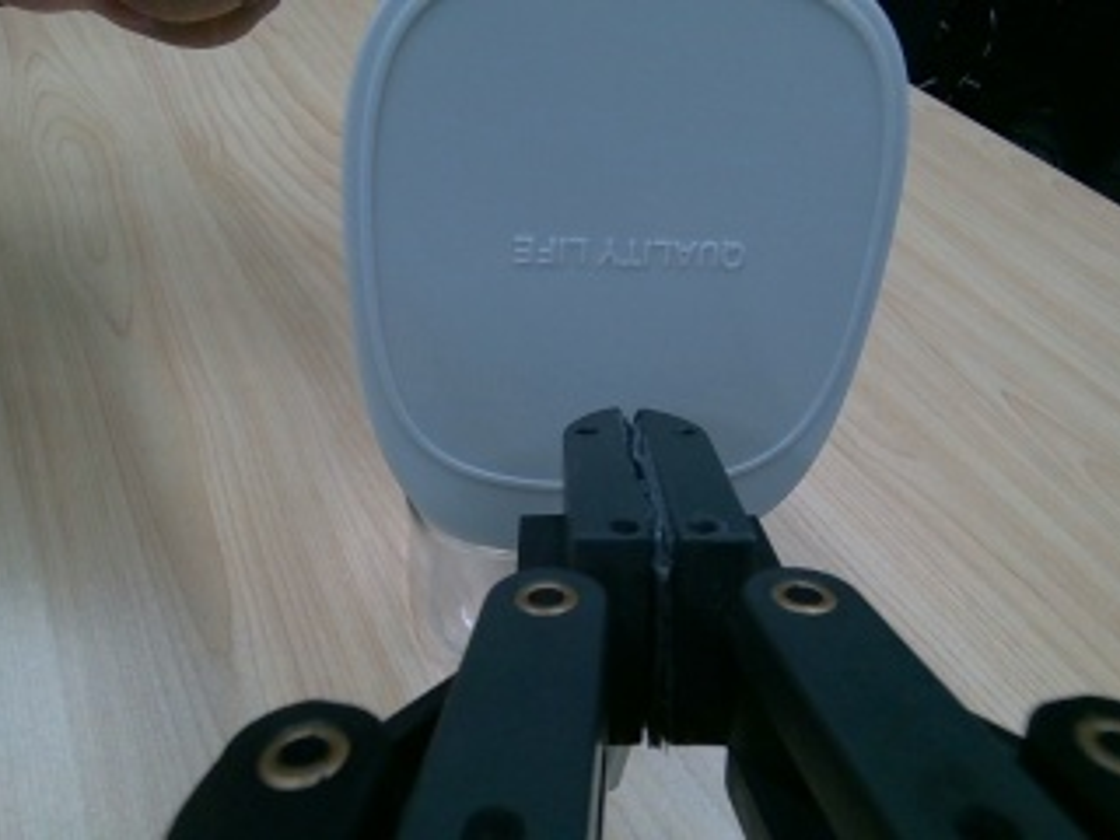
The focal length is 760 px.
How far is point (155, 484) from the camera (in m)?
0.244
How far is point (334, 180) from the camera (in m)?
0.362
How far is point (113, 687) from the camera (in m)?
0.201
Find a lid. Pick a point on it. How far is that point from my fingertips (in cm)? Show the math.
Where the fingertips would meet: at (626, 463), depth ~ 11.2 cm
Lid: at (624, 159), depth ~ 9.6 cm
Forward = object depth - fingertip depth = 9.6 - 11.2 = -1.6 cm
Right of the fingertips ~ -0.1 cm
Down from the fingertips ~ -3.9 cm
Distance = sqrt(forward**2 + right**2 + down**2) = sqrt((-1.6)**2 + (-0.1)**2 + (-3.9)**2) = 4.2 cm
